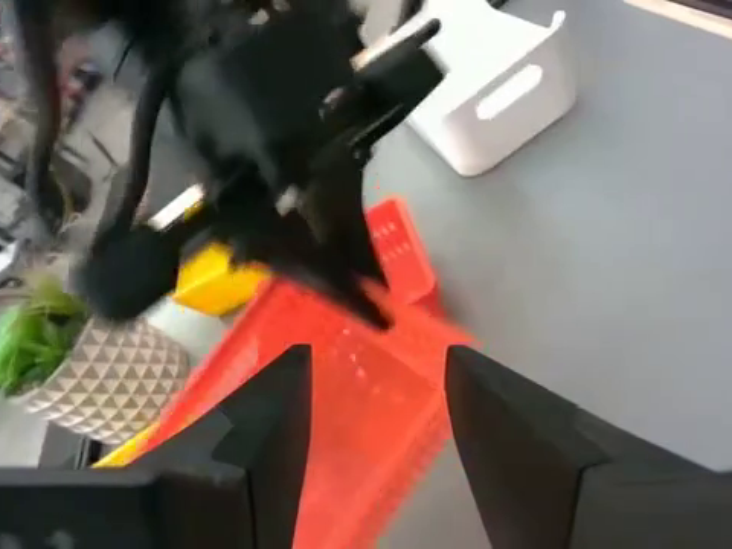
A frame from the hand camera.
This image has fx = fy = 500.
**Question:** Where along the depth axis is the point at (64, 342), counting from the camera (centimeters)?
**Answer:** Around 43.9 centimeters

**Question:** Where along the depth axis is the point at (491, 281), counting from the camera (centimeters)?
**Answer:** Around 38.5 centimeters

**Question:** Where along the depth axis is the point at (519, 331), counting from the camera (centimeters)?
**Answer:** Around 34.8 centimeters

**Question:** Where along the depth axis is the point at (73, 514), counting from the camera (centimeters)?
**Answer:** Around 3.4 centimeters

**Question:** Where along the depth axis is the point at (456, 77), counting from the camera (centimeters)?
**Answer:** Around 56.2 centimeters

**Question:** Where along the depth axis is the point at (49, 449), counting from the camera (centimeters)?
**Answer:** Around 210.6 centimeters

